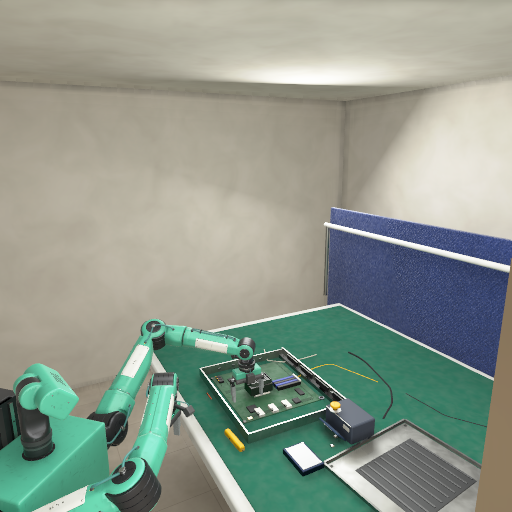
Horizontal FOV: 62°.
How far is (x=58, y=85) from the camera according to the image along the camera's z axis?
302.1 centimetres

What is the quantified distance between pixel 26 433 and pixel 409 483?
1294 millimetres

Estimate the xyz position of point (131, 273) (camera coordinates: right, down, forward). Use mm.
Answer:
(-1041, 146, 3552)

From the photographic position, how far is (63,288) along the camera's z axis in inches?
130.95

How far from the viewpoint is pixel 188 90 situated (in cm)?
338.4

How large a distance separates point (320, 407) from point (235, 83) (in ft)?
7.392

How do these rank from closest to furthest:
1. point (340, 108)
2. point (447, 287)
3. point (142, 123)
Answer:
point (447, 287) < point (142, 123) < point (340, 108)

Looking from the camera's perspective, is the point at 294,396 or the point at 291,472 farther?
the point at 294,396

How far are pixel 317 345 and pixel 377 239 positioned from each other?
2.850ft

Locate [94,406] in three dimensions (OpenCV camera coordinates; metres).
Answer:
(-1.249, 1.164, 3.285)

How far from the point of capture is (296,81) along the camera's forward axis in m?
2.970

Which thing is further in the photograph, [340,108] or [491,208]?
[340,108]

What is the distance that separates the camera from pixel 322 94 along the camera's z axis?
12.064ft

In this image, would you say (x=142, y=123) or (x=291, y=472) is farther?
(x=142, y=123)

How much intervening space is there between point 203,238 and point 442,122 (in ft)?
7.057

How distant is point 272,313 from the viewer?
4.314 metres

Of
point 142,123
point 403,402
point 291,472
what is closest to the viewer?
point 291,472

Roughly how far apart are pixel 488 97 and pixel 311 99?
1576 mm

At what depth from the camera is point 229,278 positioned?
399.7cm

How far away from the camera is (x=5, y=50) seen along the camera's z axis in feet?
6.592

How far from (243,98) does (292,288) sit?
1.893 metres

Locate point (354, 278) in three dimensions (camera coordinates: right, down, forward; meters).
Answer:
(0.781, 0.178, 3.367)

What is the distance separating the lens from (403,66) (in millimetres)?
2454
